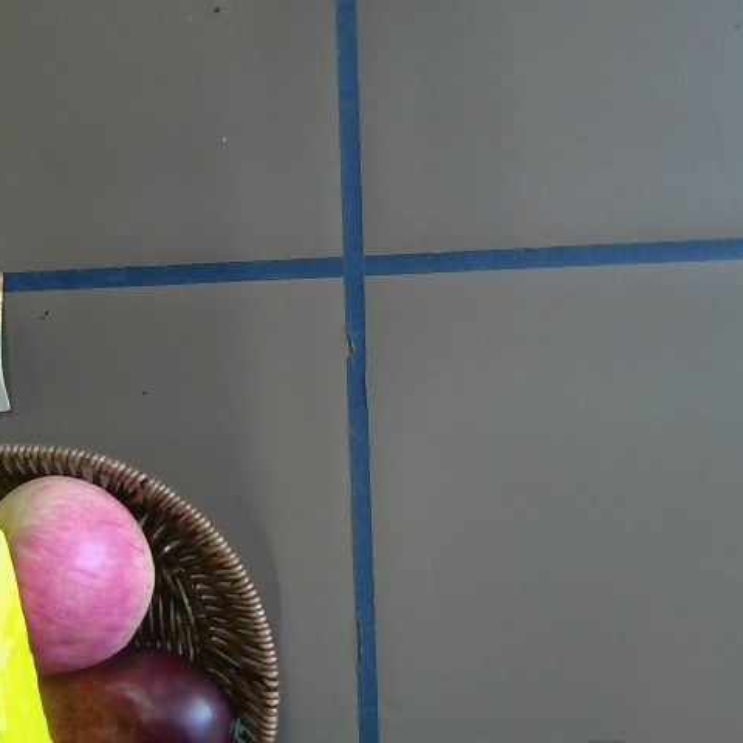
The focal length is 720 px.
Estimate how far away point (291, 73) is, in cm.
35.5
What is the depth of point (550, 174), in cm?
35.0
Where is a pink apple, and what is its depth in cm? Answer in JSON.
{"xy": [82, 564], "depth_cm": 28.9}
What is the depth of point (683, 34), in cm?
34.3
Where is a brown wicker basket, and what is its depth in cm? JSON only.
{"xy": [206, 618], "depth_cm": 35.5}
